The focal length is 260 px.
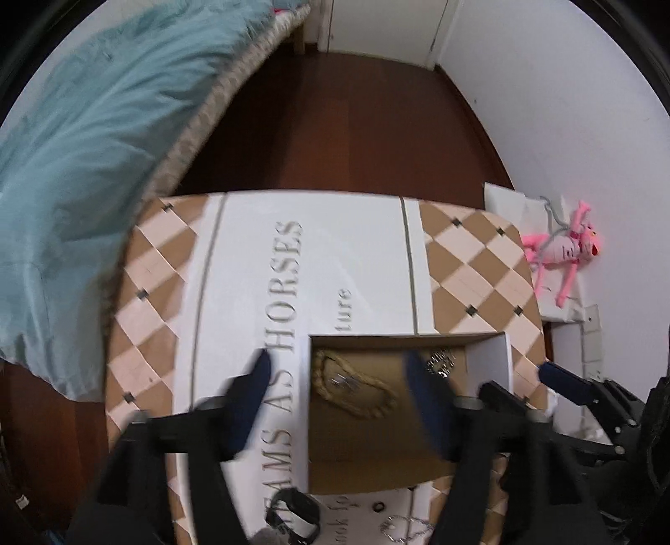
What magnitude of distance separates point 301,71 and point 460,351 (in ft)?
5.786

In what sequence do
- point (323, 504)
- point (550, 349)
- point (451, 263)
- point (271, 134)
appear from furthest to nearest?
1. point (271, 134)
2. point (550, 349)
3. point (451, 263)
4. point (323, 504)

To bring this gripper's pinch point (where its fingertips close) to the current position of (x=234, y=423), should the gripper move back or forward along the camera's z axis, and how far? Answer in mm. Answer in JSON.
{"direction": "back", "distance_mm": 64}

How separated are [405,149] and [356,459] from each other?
1143mm

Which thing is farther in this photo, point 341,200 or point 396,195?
point 396,195

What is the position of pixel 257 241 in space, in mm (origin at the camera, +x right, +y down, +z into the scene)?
(-89, -48, 274)

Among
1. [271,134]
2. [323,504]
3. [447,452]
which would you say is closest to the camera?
[447,452]

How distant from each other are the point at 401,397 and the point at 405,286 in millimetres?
118

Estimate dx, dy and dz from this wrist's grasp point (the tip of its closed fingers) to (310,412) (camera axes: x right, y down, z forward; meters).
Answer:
(-0.025, 0.085, 0.090)

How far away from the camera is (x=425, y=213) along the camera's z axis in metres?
0.313

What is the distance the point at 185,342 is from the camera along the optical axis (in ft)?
0.746

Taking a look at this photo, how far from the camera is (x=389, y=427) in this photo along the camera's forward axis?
22.2cm

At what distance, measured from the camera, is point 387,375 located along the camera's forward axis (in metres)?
0.238

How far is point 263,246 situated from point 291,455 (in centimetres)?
21.9

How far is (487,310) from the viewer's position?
27.6 cm

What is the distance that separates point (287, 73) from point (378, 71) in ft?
2.064

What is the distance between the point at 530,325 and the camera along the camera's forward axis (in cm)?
27.5

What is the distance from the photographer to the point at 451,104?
125.1cm

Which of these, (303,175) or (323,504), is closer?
(323,504)

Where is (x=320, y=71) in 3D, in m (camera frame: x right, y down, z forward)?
(-0.104, -1.362, 1.222)

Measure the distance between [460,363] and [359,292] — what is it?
0.449 ft

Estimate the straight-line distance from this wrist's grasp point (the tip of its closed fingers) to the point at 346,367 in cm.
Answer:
11.2

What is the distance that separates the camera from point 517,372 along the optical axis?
0.252m

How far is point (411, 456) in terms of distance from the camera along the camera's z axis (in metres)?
0.212

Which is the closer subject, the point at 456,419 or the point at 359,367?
the point at 456,419

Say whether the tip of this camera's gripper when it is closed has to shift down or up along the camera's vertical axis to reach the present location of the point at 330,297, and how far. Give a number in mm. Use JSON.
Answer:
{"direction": "up", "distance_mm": 22}

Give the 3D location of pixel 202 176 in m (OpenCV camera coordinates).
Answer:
(-0.525, -0.423, 0.840)
